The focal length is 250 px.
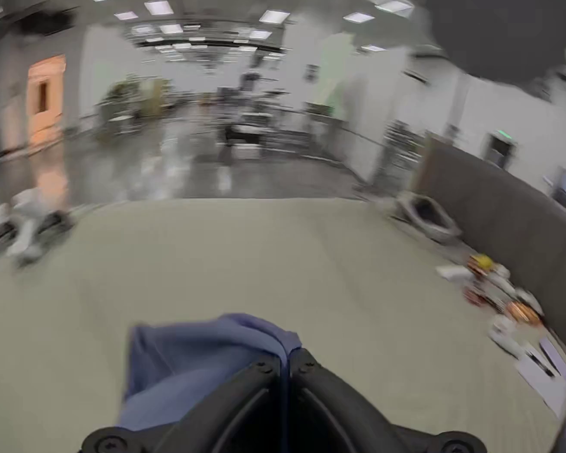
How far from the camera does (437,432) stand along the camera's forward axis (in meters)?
0.246

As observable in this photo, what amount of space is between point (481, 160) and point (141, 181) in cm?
287.7

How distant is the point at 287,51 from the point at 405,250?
598.9 centimetres

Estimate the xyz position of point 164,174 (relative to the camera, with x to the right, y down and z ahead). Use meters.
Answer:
(-1.377, -0.621, 2.637)

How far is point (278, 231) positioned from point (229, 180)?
2004mm

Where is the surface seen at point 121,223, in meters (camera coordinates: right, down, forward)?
(-0.535, -0.018, 0.705)

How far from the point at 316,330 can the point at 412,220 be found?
26.18 inches

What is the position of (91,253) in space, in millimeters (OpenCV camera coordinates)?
(-533, 63, 547)

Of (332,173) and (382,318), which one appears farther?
(332,173)

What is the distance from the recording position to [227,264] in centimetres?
58.9

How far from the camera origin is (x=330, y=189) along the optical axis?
272.2 cm

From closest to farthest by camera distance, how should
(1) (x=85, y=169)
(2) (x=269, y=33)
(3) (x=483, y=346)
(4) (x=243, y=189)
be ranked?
1. (3) (x=483, y=346)
2. (4) (x=243, y=189)
3. (1) (x=85, y=169)
4. (2) (x=269, y=33)

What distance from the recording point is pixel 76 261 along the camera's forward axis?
0.508 meters

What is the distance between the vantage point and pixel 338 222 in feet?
2.863

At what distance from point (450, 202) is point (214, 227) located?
3.054ft

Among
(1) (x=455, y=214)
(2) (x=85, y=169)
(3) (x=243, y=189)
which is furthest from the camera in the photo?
(2) (x=85, y=169)

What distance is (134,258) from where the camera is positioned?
1.828 feet

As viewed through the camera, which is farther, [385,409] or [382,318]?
[382,318]

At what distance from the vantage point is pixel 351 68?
298.7 cm

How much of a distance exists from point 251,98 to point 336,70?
1414 mm

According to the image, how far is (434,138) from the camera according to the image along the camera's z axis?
945 mm

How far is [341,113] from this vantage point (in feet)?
10.876

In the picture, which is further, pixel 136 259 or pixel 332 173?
pixel 332 173
